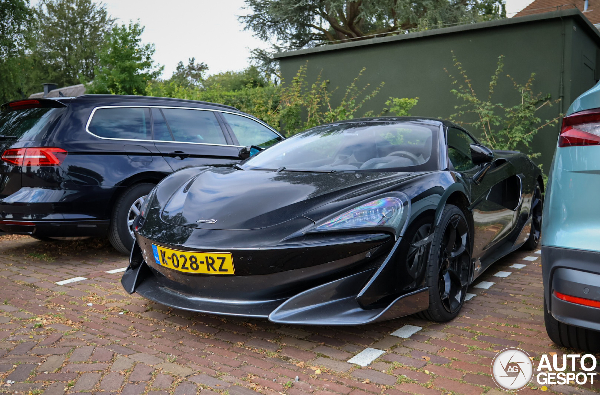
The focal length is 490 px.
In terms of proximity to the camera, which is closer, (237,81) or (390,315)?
(390,315)

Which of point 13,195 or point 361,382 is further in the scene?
point 13,195

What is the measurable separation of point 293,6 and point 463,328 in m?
21.9

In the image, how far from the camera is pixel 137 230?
10.3 feet

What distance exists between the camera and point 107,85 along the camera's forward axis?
14023mm

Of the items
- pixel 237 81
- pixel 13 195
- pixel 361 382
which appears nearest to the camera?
pixel 361 382

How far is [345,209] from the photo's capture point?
8.52 ft

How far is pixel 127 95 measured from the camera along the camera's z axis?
16.9ft

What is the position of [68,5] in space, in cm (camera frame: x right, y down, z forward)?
(-1976, -1642, 4188)

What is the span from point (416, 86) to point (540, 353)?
8.78m

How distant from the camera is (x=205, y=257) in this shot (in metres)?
2.59

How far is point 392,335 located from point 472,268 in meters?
0.85

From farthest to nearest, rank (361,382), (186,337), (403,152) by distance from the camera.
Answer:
(403,152)
(186,337)
(361,382)

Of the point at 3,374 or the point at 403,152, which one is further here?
the point at 403,152

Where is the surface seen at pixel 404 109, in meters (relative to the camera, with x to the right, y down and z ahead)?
(2.07, -1.73, 9.69)

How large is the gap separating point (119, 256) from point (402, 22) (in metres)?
20.4

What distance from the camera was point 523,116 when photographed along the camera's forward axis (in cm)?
894

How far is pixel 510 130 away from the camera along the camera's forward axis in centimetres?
915

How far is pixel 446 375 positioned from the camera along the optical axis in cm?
236

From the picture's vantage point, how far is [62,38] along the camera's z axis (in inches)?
1661

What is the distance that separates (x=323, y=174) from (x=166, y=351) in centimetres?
144

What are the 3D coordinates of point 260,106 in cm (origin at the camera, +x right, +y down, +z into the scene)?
(-98, -225, 1208)

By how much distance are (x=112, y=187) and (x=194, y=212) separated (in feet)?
6.85
